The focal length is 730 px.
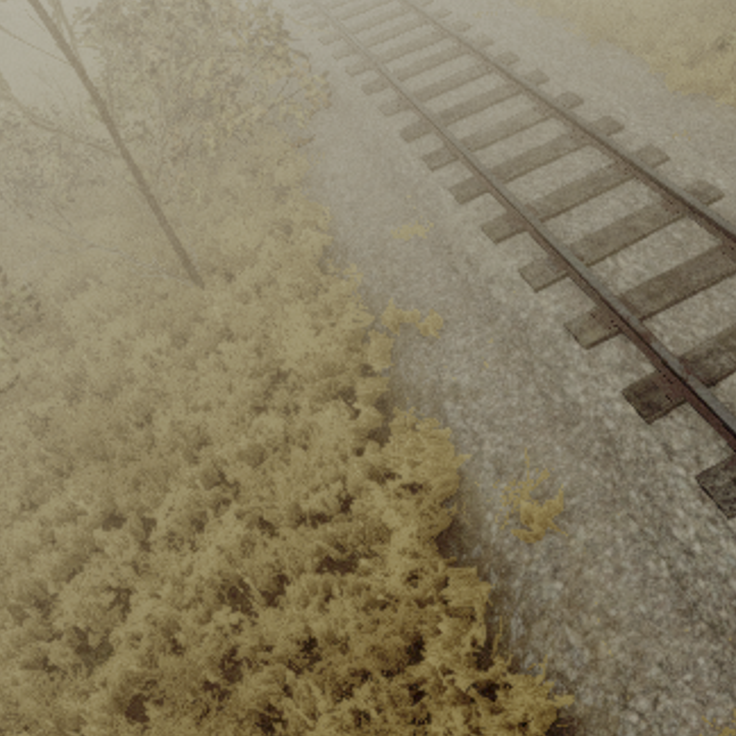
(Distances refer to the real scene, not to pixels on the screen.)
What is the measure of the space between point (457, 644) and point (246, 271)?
5830mm

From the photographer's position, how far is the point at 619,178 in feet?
27.2

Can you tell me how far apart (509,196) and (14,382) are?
21.3 ft

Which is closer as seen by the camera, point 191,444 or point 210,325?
point 191,444

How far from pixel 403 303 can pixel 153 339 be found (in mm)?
3255

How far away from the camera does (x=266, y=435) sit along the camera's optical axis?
27.2 feet

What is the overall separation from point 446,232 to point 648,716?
5.63 metres

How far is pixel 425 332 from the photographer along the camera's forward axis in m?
7.93

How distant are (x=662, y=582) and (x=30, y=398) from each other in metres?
7.73

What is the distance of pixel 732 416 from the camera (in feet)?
18.3

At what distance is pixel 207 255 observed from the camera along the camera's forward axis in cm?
1108

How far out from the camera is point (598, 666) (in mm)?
5271

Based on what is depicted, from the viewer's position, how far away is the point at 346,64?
1330cm

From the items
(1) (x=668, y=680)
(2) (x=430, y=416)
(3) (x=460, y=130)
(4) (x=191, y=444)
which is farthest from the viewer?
(3) (x=460, y=130)

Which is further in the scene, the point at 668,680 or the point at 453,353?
the point at 453,353

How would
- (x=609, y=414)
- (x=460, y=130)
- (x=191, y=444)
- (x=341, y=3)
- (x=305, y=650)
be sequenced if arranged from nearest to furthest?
(x=609, y=414), (x=305, y=650), (x=191, y=444), (x=460, y=130), (x=341, y=3)

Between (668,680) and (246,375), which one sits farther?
(246,375)

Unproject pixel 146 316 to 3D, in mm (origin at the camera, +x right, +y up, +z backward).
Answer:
(-2833, 768, -10213)

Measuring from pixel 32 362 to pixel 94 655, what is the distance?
164 inches

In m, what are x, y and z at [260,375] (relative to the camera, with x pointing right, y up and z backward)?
(-1.24, -0.02, -9.29)

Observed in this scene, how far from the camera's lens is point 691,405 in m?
5.99

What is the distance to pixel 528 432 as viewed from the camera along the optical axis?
6.68 metres

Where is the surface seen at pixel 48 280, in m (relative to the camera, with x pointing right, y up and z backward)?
(-4.49, 1.37, -11.29)
